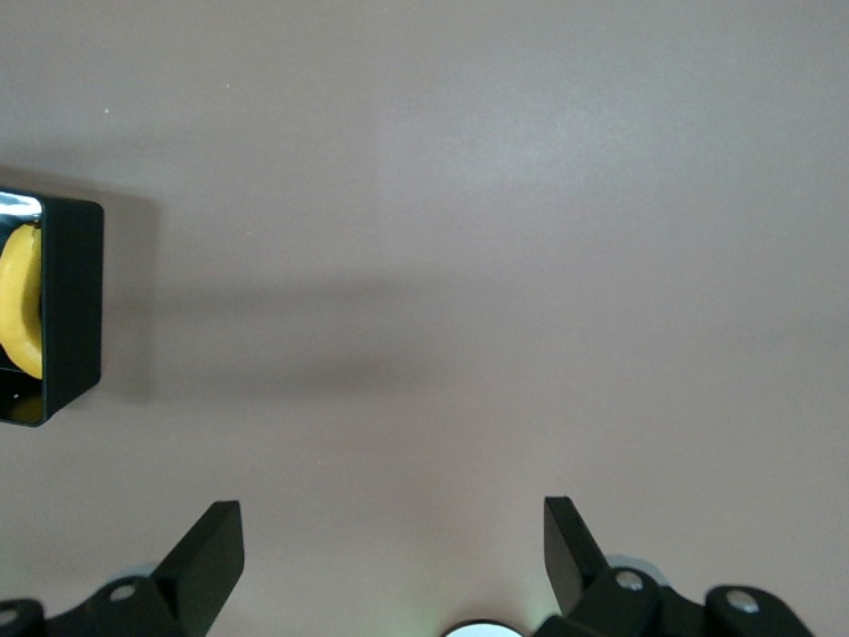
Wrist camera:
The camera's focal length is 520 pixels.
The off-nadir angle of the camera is 13°.
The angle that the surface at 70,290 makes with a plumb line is 8°.
